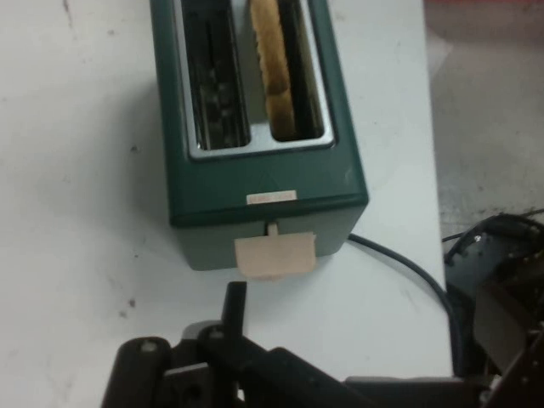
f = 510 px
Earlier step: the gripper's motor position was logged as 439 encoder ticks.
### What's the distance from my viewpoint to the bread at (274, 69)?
30.6 cm

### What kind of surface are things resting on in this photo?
They are resting on a white tabletop with some small marks on it.

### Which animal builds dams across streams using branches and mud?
The beaver builds dams across streams using branches and mud.

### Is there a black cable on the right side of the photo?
Yes, there is.

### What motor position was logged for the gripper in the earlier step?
The gripper's motor position was logged as 439 encoder ticks.

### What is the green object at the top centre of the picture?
It is a two-slot toaster.

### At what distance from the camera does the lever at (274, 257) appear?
32.0 cm

